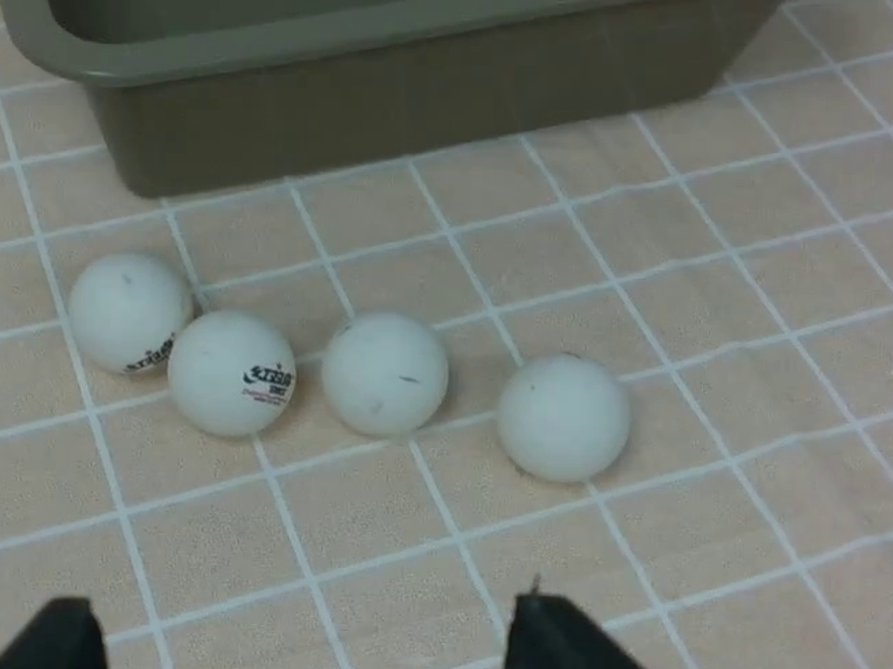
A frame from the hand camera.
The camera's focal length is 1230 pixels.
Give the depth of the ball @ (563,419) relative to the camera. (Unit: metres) About 0.363 m.
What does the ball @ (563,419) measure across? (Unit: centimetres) About 3.9 cm.
